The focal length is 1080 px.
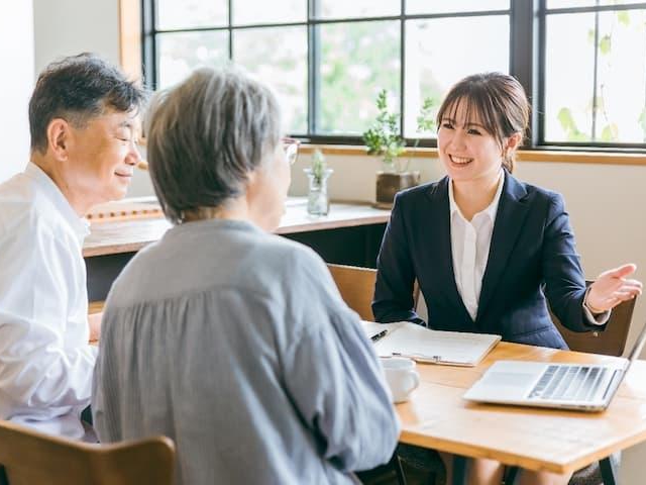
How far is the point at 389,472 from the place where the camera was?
351 centimetres

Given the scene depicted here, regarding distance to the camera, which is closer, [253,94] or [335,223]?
[253,94]

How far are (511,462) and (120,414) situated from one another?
576 mm

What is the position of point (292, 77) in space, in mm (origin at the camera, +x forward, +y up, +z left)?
(4828, 740, 138)

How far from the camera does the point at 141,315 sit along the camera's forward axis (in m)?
1.48

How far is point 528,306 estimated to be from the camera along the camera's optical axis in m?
2.68

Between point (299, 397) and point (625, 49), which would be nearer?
point (299, 397)

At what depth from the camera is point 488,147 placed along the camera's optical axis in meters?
2.71

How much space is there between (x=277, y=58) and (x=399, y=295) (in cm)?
234

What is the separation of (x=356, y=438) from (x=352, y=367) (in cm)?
9

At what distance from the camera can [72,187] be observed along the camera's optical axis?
208 centimetres

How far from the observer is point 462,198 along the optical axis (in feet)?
9.01

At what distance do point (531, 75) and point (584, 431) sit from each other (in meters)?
2.47

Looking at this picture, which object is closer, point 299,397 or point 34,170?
point 299,397

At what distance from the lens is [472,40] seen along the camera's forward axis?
13.9ft

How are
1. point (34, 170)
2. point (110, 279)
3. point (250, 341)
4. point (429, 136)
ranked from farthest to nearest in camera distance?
1. point (429, 136)
2. point (110, 279)
3. point (34, 170)
4. point (250, 341)

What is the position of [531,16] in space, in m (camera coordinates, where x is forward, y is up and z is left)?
(3.98, 0.83, -0.77)

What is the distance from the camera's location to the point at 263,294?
1399 millimetres

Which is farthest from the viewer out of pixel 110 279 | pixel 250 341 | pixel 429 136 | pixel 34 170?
pixel 429 136

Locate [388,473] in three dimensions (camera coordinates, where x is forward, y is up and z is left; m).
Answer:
(3.53, -0.76, -0.21)

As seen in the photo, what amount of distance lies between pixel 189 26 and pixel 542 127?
1.97 m

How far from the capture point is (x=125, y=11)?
5188 millimetres

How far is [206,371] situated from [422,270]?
1.38 m
